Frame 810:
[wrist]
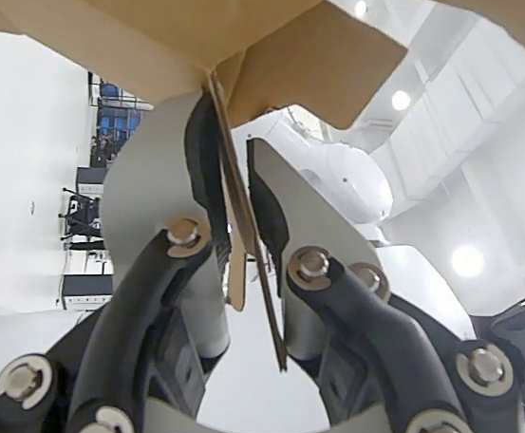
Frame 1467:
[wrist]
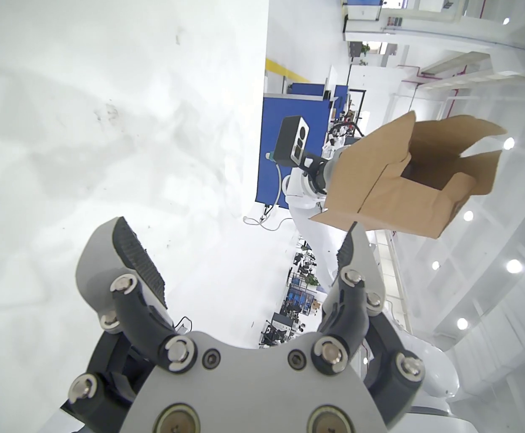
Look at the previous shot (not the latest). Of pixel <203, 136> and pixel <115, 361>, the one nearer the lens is pixel <115, 361>.
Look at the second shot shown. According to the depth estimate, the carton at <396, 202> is 0.18 meters from the camera.
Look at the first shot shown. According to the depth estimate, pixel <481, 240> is 5.65 meters from the camera.
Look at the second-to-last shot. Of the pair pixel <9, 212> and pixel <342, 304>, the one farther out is pixel <9, 212>.
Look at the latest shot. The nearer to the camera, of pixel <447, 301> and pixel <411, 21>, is pixel <411, 21>.
